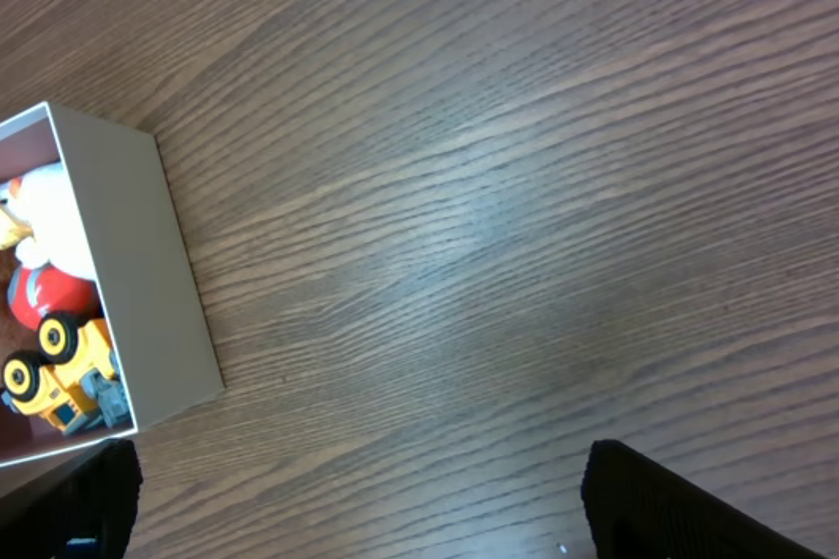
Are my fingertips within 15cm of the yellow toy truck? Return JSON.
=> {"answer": false}
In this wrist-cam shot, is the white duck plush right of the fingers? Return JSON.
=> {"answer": false}
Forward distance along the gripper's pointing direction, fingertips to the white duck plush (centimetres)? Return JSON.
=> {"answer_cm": 25.5}
